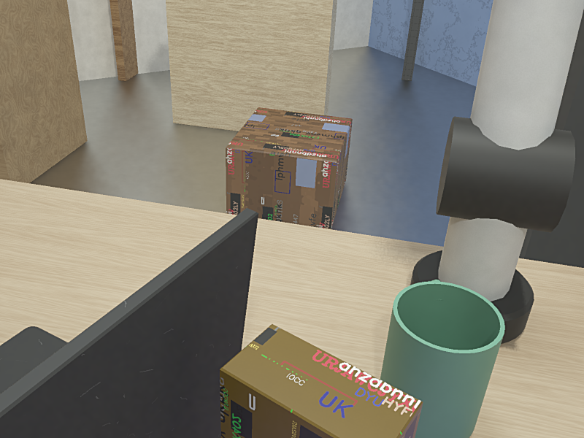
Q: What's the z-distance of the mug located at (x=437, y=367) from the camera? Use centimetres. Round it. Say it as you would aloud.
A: Thirty-eight centimetres.
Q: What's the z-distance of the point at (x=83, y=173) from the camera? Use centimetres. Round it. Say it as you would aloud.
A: Two hundred twenty-three centimetres.
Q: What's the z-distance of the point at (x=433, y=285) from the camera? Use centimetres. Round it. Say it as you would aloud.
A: Forty-three centimetres.
